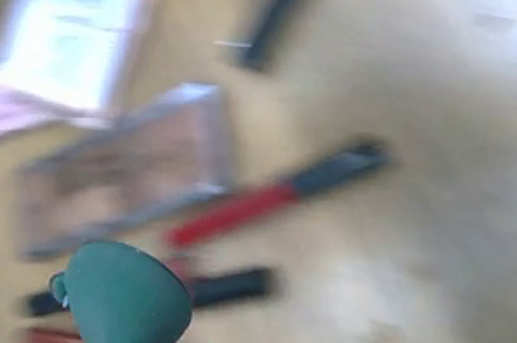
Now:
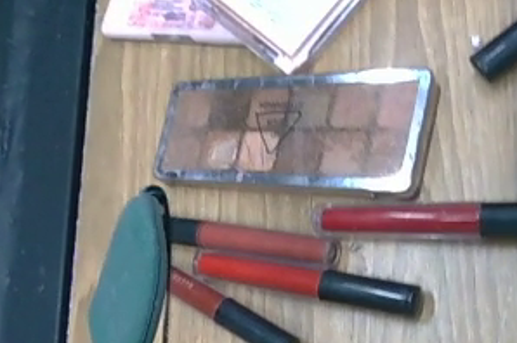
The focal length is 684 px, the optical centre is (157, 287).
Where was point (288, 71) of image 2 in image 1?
[101, 128]
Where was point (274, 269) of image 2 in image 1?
hidden
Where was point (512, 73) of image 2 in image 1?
[271, 59]
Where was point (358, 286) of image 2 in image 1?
[216, 288]
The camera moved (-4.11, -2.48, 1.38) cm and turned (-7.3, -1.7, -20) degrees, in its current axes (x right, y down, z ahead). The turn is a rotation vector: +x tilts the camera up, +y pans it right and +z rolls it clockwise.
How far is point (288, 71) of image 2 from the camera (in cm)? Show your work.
In image 1: (101, 128)
Lens distortion: small
With the camera's turn undone = (101, 128) rotated by (7.3, 1.7, 20) degrees = (195, 28)
Shift in x = 195 - 288 = -93 px
Pixels from centre = 195 - 157 = 38 px
Depth = (focal length * move right - pixels from centre * move ahead) / shift = (684 * (-4.11) - 38 * 1.38) / (-93) = (-2811.24 - 52.44) / (-93) = -2863.68 / (-93) = 30.8 cm
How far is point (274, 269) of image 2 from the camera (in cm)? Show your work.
In image 1: hidden, so can't triangulate
Estimated depth ~ 29.1 cm
